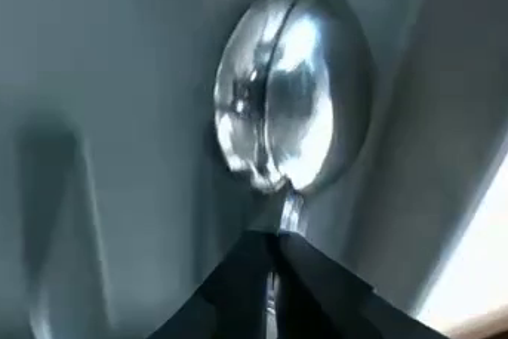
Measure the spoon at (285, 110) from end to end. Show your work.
Real size ≈ 6.0 cm
Opposite edges: (249, 182), (338, 6)
Size in pixels = √((338 - 249)² + (182 - 6)²) = 197 px
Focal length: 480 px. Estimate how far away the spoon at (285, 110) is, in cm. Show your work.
Distance = focal length × real size / size in pixels = 480 × 6.0 / 197 = 14.6 cm
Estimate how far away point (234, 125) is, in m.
0.15
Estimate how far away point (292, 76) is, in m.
0.14
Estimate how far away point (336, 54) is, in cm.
13.9
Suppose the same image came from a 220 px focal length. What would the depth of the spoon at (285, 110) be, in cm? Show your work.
Distance = focal length × real size / size in pixels = 220 × 6.0 / 197 = 6.7 cm
